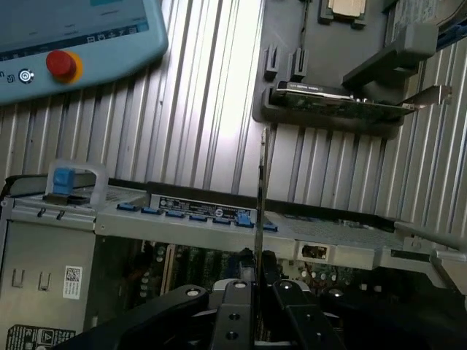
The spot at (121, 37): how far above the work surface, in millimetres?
~40 mm

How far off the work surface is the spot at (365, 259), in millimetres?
~165 mm

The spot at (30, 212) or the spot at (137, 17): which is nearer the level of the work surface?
the spot at (137, 17)

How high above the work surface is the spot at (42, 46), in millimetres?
~31 mm

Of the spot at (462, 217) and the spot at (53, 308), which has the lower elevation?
the spot at (462, 217)

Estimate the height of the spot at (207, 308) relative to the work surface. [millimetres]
~288 mm

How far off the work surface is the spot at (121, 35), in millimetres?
~36 mm

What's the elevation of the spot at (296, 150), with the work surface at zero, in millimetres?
~0 mm

